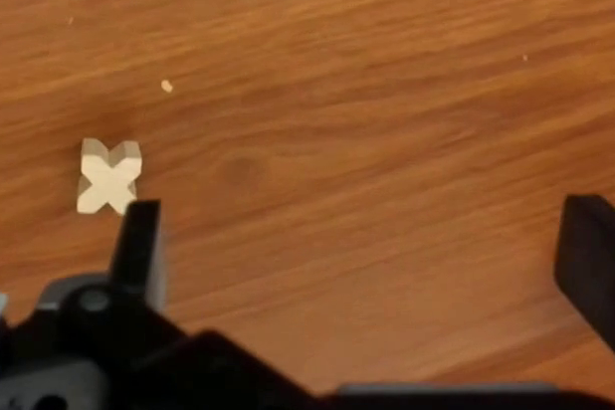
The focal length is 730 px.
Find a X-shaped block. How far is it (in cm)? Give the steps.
Location: (109, 165)
Edge pixels: (82, 175), (135, 179)
Span in pixels = √((135 - 82)² + (179 - 175)²) = 53 px
True span ≈ 2.1 cm
Distance from the camera = focal length × true span / span in pixels = 730 × 2.1 / 53 = 28.9 cm
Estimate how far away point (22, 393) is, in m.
0.111
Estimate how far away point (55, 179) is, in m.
0.318
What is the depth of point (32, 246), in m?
0.325
